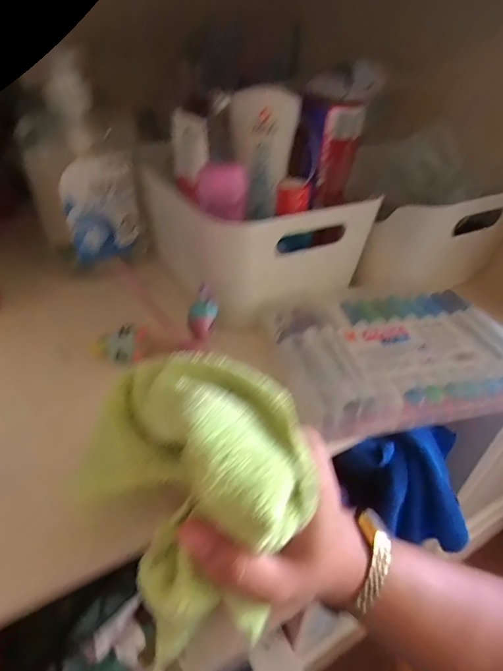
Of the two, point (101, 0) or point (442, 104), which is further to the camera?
point (442, 104)

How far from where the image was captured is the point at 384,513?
1.427 ft

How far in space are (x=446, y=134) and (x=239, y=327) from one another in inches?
8.89

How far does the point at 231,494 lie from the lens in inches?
5.37

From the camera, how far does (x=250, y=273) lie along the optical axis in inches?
12.52

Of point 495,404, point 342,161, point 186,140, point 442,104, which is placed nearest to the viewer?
point 495,404

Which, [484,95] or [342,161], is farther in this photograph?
[484,95]

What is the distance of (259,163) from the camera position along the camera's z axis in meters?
0.346

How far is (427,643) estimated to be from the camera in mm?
242

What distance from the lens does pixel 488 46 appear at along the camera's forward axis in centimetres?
38.8

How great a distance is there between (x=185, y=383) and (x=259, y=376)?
34 millimetres

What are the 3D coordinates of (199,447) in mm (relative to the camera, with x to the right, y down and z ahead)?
(-18, 39, 138)

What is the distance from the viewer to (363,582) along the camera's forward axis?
0.219 metres

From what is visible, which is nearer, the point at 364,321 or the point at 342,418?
the point at 342,418

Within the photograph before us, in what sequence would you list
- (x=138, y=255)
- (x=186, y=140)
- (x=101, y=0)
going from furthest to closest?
1. (x=101, y=0)
2. (x=138, y=255)
3. (x=186, y=140)

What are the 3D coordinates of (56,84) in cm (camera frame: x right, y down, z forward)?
(-15.9, -20.5, 32.6)

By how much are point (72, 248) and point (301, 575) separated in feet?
1.103

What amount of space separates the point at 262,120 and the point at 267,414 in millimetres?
261

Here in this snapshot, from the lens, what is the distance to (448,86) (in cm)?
54.3

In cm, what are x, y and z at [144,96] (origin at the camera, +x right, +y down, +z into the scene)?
(-16.1, -35.8, 60.0)

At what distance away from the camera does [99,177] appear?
13.91 inches

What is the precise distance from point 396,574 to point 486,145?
1.969ft

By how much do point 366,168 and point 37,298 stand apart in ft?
1.165
